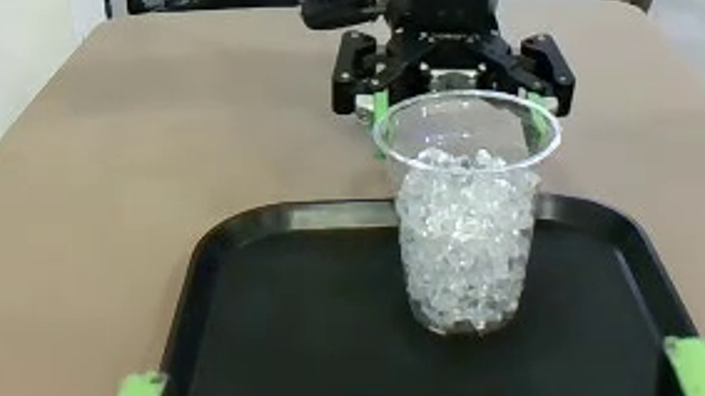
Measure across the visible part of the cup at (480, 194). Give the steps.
Physical size ≈ 11.6 cm
Edges: (458, 91), (508, 320)
Size in pixels = √((508 - 458)² + (320 - 91)²) = 234 px
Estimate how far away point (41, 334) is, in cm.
45.3
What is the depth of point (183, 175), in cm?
62.0
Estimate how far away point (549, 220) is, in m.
0.52
